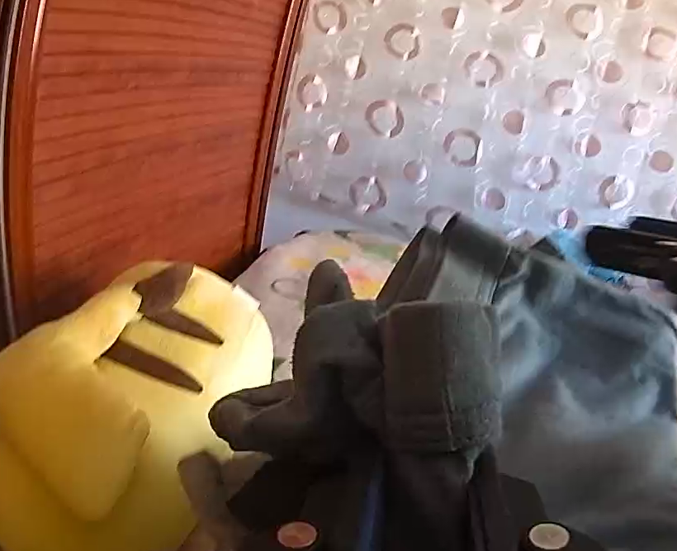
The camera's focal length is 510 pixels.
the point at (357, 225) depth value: 7 feet
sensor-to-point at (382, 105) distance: 6 feet
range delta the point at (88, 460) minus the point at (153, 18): -1 foot
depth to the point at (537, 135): 6 feet
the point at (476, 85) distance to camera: 6 feet
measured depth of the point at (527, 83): 6 feet
